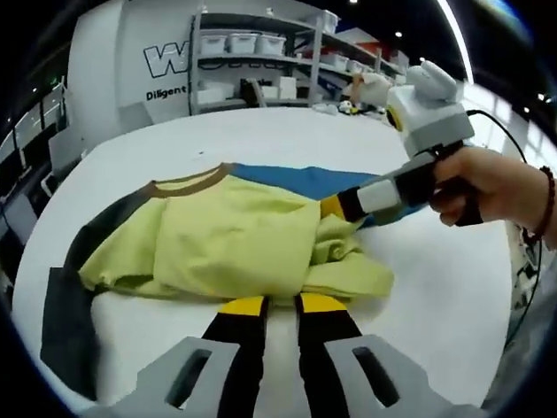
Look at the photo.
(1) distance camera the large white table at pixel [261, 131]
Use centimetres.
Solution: Looks like 50 centimetres.
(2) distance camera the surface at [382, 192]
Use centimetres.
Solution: Looks like 13 centimetres.
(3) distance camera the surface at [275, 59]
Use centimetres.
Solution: Looks like 169 centimetres.
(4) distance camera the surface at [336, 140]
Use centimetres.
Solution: Looks like 48 centimetres.
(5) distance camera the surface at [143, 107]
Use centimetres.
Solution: Looks like 134 centimetres.
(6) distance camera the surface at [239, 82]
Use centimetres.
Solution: Looks like 212 centimetres.
